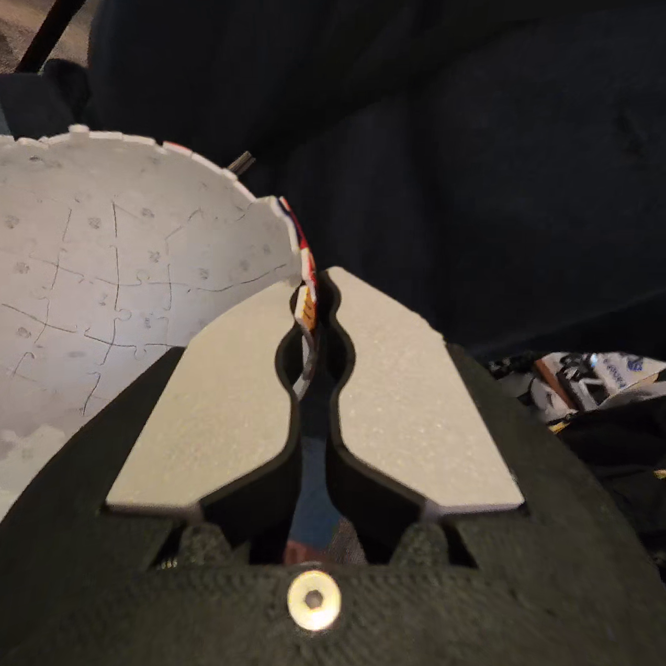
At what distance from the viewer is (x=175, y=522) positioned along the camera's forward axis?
0.204ft

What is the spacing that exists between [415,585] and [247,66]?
23.9cm

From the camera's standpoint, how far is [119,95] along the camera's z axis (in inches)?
9.76

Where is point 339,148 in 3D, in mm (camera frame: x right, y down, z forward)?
(3, -94, 209)

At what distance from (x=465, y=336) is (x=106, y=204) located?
0.599 ft

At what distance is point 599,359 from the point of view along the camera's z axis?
6.020 ft

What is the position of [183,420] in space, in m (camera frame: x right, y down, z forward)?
(-0.027, 0.016, 0.076)

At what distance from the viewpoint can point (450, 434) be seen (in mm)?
76

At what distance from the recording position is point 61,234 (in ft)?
0.52

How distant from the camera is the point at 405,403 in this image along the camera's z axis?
81 mm

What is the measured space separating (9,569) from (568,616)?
0.07 m

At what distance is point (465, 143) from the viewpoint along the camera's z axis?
0.18 meters

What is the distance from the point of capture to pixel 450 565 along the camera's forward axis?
2.35 inches

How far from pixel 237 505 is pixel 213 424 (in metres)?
0.01

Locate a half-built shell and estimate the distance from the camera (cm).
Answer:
[59,284], 16.7 cm
